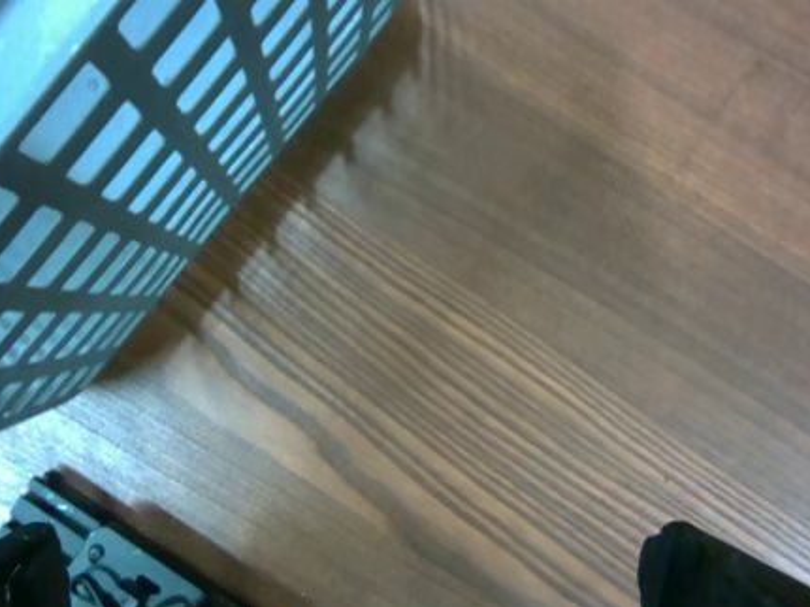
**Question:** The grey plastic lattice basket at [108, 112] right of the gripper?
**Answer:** No

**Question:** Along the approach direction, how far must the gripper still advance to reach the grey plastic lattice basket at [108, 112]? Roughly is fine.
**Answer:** It's 10 cm.

